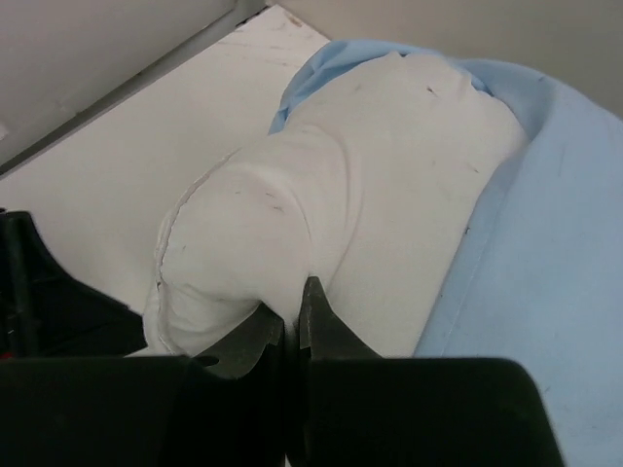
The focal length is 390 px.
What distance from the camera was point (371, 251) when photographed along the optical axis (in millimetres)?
168

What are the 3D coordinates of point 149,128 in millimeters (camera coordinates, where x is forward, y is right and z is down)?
(540, -232, -152)

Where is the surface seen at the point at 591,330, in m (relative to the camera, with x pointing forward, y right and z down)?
(0.194, 0.142, 0.048)

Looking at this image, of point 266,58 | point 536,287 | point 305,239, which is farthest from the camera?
point 266,58

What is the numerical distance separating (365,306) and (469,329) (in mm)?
58

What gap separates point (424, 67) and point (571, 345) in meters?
0.166

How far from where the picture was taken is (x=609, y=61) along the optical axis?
32.9cm

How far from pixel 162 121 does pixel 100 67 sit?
177 millimetres

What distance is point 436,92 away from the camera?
0.683 feet

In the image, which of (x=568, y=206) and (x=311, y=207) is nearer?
(x=311, y=207)

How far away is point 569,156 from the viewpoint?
21.7cm

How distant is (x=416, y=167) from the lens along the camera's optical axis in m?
0.188

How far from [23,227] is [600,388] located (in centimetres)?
30.2

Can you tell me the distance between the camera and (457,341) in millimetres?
178

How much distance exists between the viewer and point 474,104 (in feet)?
0.702

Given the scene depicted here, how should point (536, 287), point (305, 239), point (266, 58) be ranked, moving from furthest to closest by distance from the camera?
1. point (266, 58)
2. point (536, 287)
3. point (305, 239)

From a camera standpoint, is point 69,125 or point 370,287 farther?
point 69,125

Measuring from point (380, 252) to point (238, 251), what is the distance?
71mm

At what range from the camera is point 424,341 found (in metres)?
0.173

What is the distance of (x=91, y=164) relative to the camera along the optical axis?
51.9cm

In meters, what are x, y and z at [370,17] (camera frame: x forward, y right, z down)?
(0.509, 0.076, -0.291)

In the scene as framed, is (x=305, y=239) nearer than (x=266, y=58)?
Yes

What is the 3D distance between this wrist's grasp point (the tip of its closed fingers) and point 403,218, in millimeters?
62

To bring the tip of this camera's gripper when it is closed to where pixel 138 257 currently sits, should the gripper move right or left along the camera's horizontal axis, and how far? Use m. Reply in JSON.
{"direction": "left", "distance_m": 0.203}

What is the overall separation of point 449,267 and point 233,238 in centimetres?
10.8

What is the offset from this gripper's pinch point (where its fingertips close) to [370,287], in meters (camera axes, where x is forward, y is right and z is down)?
(0.015, 0.029, 0.003)

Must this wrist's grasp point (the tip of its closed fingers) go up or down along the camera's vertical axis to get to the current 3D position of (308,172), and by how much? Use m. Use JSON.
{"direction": "up", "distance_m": 0.044}
